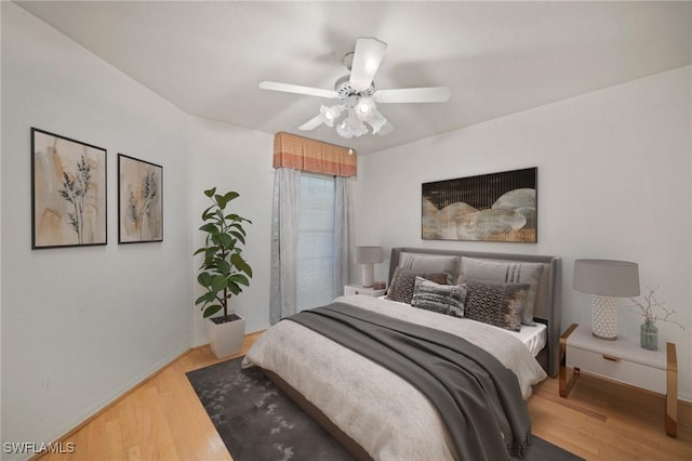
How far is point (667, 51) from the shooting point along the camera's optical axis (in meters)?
1.87

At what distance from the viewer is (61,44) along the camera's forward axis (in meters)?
1.75

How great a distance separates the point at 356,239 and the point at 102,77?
11.3ft

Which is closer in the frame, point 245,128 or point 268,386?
point 268,386

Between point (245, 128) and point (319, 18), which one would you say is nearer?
point (319, 18)

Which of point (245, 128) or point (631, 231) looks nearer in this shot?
point (631, 231)

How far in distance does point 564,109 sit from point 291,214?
122 inches

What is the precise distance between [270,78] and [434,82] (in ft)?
4.34

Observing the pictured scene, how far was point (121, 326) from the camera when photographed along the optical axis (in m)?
2.20

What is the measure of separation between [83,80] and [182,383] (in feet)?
7.98

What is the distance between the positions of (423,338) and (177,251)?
2526mm

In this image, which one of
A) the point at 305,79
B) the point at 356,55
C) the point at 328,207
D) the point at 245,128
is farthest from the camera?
the point at 328,207

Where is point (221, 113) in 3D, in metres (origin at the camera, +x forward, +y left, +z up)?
(2.94, 1.33, 1.25)

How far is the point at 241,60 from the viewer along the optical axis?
198cm

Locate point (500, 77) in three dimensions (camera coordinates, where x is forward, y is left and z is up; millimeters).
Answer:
(2182, -1221, 1212)

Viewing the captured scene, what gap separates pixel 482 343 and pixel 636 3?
211cm

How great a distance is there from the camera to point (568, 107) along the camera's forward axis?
253 centimetres

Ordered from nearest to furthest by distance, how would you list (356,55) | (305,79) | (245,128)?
1. (356,55)
2. (305,79)
3. (245,128)

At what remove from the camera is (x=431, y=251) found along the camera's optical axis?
3492 mm

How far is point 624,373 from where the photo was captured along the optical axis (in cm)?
191

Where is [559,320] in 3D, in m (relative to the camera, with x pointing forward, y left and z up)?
(2.52, -1.95, -0.83)

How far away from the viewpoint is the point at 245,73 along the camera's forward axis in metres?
2.15

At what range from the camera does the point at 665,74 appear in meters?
2.10
